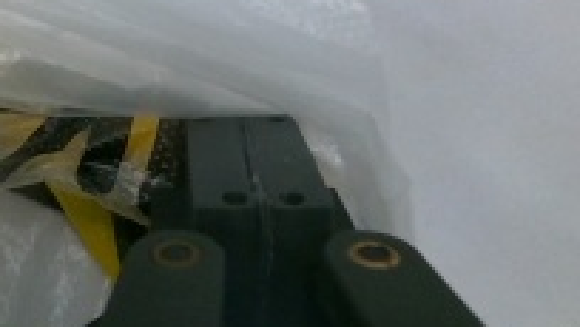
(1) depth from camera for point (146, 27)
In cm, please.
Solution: The camera is 10.2 centimetres from point (146, 27).
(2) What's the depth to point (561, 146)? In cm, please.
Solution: Looks like 12.5 centimetres.
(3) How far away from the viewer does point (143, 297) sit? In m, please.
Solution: 0.063 metres.
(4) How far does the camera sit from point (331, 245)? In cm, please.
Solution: 7.5 centimetres from the camera.
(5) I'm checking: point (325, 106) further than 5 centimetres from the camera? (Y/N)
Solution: Y.
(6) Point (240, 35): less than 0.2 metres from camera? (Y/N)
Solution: Y.
